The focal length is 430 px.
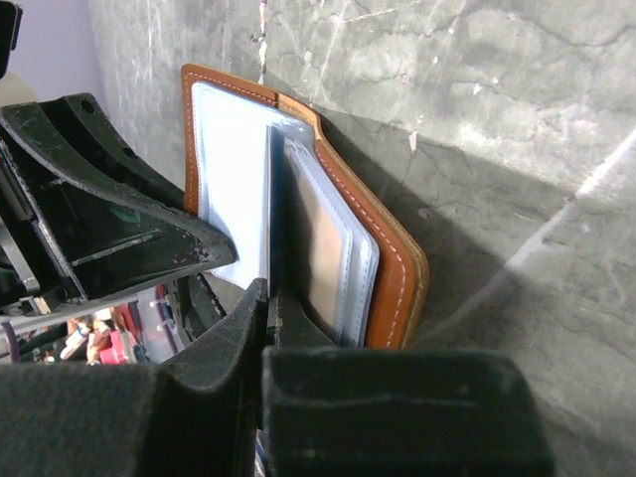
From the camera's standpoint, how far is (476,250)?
0.10 metres

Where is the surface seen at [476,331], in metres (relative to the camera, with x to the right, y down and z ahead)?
(0.037, 0.022, 0.103)

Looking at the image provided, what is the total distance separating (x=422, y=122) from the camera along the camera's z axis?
0.10 meters

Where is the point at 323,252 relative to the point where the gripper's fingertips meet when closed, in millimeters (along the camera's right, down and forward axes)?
(17, -14, -17)

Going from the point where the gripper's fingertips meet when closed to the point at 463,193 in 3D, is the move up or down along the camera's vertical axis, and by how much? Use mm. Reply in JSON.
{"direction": "up", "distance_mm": 28}

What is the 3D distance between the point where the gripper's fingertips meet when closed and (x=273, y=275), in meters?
0.009

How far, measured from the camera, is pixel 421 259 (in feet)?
0.35

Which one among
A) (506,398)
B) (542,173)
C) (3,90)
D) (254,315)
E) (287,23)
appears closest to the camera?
(506,398)

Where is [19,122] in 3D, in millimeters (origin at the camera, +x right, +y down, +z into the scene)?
(-134, -52, 183)

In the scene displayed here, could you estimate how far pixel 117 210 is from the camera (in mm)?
196

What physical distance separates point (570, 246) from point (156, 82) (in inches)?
12.13

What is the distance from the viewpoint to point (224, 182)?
0.576 feet

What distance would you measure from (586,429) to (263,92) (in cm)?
13.0

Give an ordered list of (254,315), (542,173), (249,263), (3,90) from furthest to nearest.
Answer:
(3,90) > (249,263) > (254,315) > (542,173)

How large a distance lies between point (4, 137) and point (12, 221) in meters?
0.04

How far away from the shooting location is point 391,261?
107 mm

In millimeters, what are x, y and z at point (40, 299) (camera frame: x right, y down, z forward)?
(-136, 30, 201)

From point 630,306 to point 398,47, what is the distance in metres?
0.07

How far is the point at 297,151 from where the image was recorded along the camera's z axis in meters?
0.14

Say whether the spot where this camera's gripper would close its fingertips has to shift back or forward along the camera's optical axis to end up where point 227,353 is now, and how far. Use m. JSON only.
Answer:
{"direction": "back", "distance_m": 0.067}

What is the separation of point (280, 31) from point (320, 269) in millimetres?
83

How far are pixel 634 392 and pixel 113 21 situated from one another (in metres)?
0.47

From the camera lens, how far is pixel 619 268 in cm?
7.4

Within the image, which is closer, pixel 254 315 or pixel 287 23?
pixel 254 315

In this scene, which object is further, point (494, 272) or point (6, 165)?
point (6, 165)

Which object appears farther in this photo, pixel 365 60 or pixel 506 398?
pixel 365 60

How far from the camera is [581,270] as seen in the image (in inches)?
3.11
